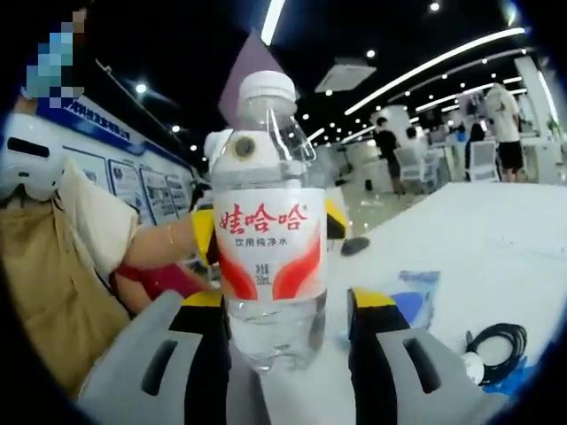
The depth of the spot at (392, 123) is 281.9 centimeters.
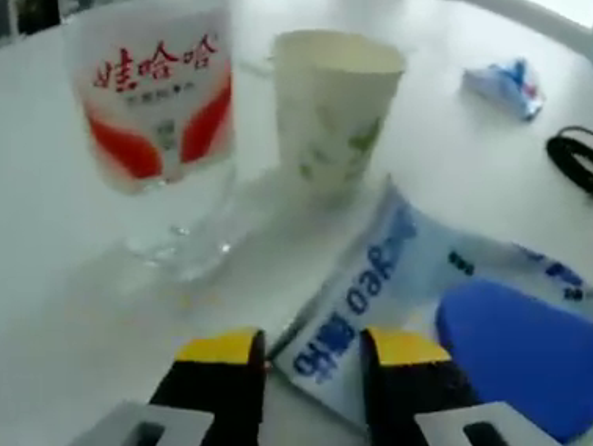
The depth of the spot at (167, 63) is 7.4 centimeters.
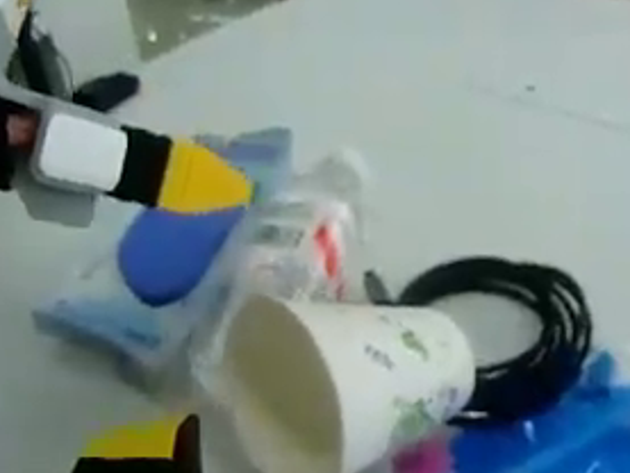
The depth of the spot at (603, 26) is 57.9 centimeters.
